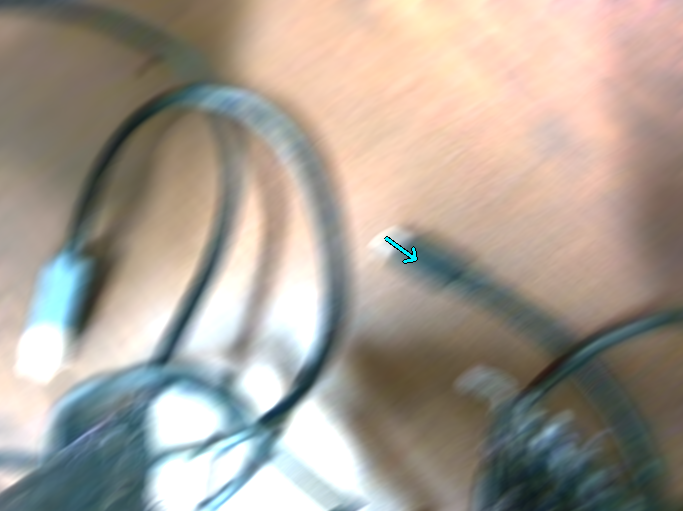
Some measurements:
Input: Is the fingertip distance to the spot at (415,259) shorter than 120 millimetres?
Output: yep
